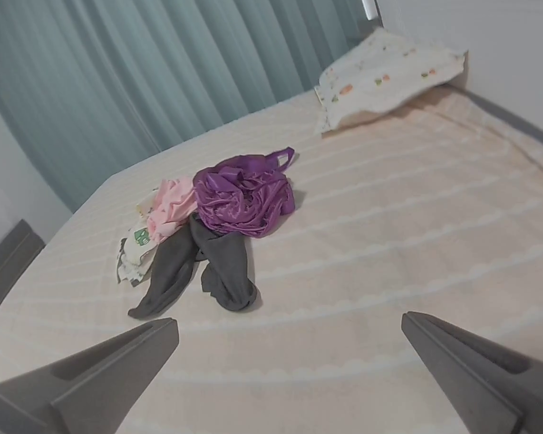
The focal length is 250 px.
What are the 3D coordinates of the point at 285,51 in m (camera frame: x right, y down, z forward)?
(0.079, -1.007, 1.316)

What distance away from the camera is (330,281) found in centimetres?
32.6

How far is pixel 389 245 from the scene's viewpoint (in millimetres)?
326

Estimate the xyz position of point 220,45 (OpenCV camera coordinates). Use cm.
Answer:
(-33.1, -106.1, 131.2)

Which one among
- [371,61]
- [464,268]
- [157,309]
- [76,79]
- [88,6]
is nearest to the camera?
[464,268]

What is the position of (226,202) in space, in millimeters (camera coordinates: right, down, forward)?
(-86, -26, 462)

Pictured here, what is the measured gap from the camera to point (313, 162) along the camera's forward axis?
1.888ft

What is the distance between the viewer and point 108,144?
1850 millimetres

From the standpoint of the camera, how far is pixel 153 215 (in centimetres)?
52.1

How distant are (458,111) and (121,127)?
84.59 inches

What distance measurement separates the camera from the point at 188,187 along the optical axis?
1.748 ft

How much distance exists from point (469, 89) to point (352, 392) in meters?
0.715

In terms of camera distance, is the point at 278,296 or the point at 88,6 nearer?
the point at 278,296

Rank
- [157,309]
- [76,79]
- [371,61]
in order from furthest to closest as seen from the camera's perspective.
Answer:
[76,79] > [371,61] > [157,309]

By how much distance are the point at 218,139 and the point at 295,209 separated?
77.9 cm

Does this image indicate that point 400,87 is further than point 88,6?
No

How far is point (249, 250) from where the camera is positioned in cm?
43.8

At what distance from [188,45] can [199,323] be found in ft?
5.348

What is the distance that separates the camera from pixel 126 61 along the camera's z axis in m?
1.386

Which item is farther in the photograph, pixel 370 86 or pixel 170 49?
pixel 170 49

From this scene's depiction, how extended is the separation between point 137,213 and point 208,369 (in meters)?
0.686

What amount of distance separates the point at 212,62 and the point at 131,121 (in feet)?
2.670

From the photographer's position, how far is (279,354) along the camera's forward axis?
278mm
